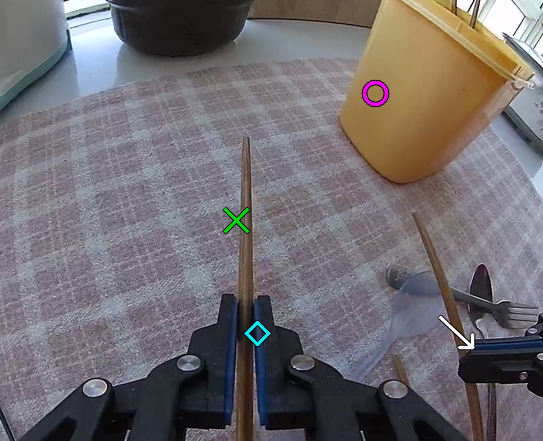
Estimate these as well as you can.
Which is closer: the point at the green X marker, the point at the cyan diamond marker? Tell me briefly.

The point at the cyan diamond marker, it seems.

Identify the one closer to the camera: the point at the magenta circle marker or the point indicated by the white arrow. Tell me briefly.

The point indicated by the white arrow, I think.

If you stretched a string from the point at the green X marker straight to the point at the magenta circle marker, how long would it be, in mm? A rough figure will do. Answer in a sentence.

They're about 138mm apart.

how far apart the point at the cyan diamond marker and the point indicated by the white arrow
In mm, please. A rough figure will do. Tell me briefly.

123mm or so.

